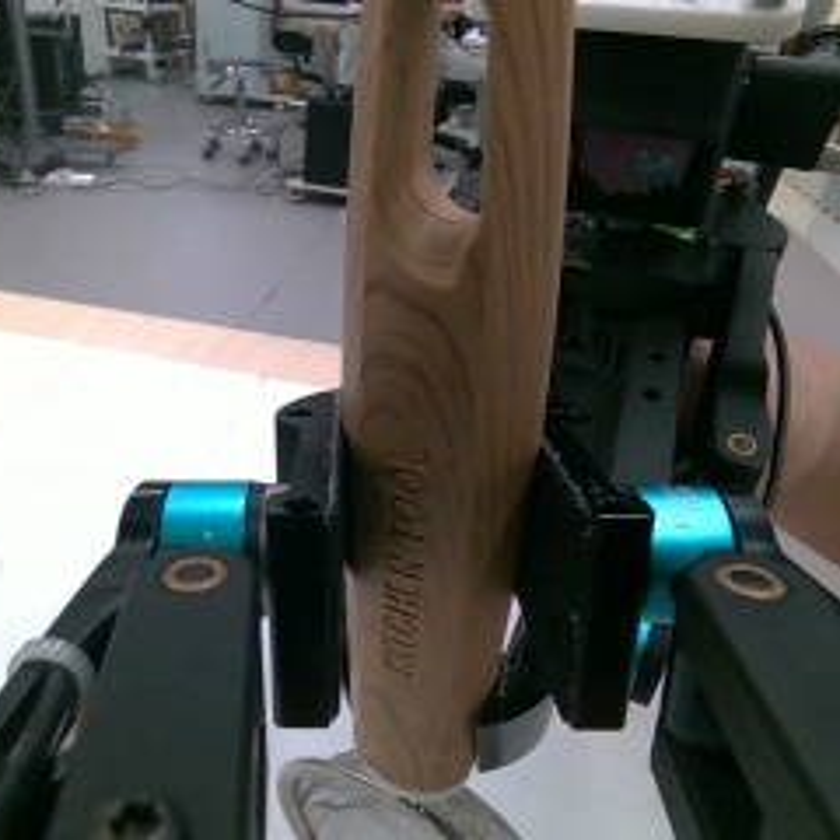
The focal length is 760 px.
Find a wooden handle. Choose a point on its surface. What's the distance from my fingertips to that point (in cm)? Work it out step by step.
Where the fingertips would meet: pixel (423, 462), depth: about 11.2 cm
Wooden handle: pixel (453, 271), depth: about 8.2 cm
Forward = object depth - fingertip depth = 8.2 - 11.2 = -3.0 cm
Right of the fingertips: about 0.0 cm
Down from the fingertips: about -2.2 cm
Total distance = sqrt(forward^2 + right^2 + down^2) = sqrt((-3.0)^2 + 0.0^2 + (-2.2)^2) = 3.7 cm
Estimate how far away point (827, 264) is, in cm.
288.5
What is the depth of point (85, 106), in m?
3.680
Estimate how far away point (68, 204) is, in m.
2.832
